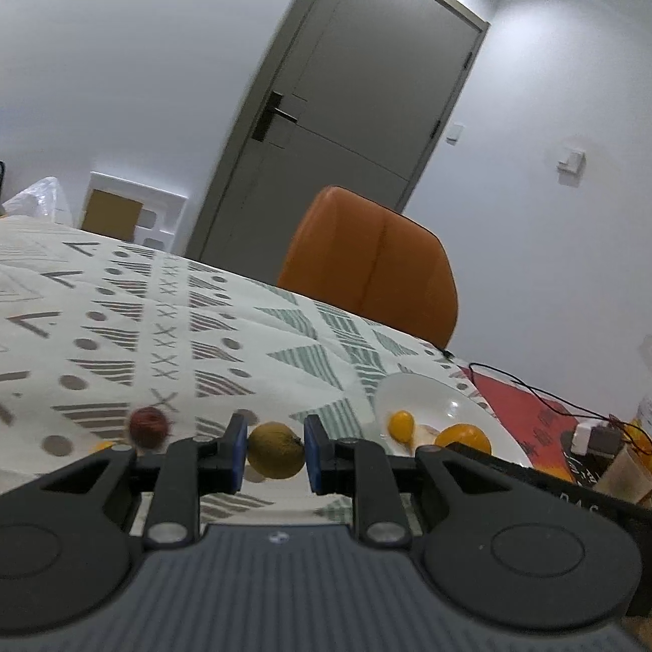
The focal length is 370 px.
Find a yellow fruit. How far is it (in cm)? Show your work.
Pixel: (401, 422)
Opposite edges: (397, 441), (405, 410)
Size in the image = √((405 − 397)² + (441 − 410)²) = 32 px
Physical size ≈ 2.8 cm
Distance = focal length × physical size ÷ size in the image = 370 × 2.8 ÷ 32 = 32.4 cm
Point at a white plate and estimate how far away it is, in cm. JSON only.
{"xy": [432, 401], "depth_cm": 35.8}
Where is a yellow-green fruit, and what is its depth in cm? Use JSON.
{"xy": [274, 447], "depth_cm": 12.8}
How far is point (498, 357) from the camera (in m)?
1.009
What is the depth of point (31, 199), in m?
1.194
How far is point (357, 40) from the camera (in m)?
1.235
